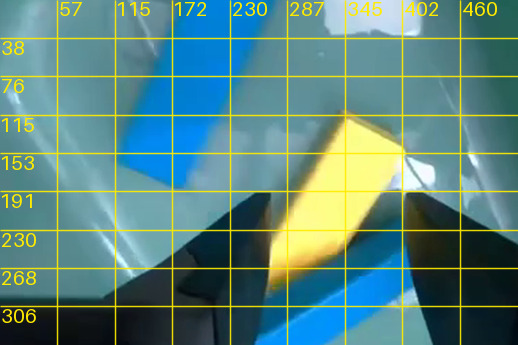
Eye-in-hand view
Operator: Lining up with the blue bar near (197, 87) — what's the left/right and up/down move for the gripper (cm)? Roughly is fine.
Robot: left by 4 / up by 2
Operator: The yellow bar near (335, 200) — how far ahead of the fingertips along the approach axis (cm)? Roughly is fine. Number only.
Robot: 4
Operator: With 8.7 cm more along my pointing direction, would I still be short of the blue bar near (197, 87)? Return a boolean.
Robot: false
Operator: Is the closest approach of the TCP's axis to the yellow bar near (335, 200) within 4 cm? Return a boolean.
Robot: true
